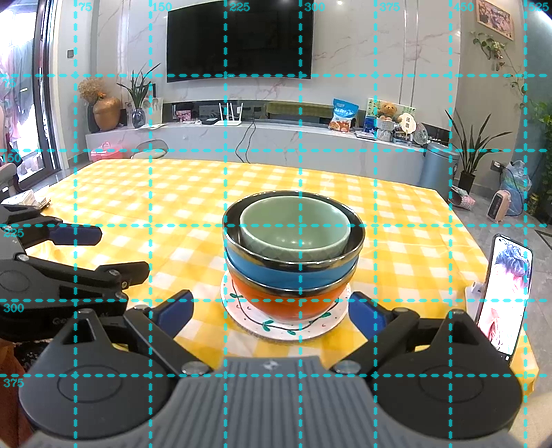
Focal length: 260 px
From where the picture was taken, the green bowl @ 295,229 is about 10.2 in away.
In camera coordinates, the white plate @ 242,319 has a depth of 9.7 in.
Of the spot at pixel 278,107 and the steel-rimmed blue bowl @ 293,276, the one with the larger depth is the spot at pixel 278,107.
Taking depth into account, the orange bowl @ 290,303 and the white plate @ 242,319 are 2.7 in apart.
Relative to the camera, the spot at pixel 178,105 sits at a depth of 78.7 in.
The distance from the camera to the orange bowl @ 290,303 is 8.0 in.
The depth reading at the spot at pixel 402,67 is 57.1 in.
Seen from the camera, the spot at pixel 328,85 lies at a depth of 66.0 in.
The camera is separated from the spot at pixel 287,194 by 10.6 in.
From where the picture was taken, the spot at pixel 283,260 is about 7.5 in away.
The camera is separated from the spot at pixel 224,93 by 73.7 in.
